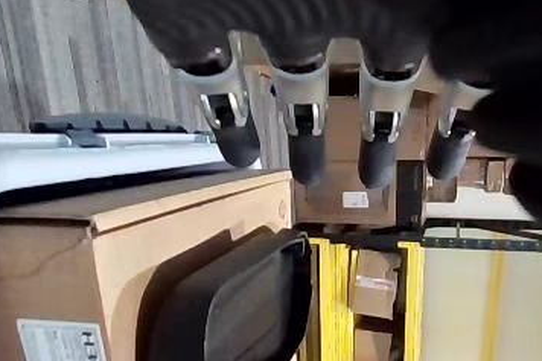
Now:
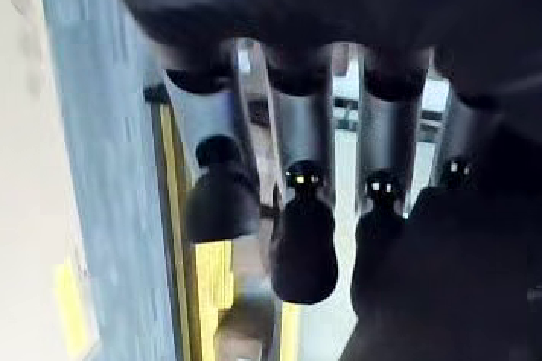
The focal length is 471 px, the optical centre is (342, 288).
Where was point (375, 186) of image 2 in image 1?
moved
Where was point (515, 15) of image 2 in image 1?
on the gripper
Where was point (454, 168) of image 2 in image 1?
on the gripper
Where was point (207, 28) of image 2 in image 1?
on the gripper
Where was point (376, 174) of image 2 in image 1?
moved
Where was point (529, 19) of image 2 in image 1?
on the gripper
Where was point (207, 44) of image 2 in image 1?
on the gripper
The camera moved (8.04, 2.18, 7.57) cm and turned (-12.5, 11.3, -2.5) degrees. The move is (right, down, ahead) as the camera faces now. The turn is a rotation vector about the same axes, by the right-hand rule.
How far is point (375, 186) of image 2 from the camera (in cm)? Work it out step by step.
Same point in image 1: it moved, so can't triangulate
Depth ≈ 13.3 cm
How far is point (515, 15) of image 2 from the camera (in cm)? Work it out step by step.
Same point in image 1: it moves with the camera, so can't triangulate
Depth ≈ 5.5 cm
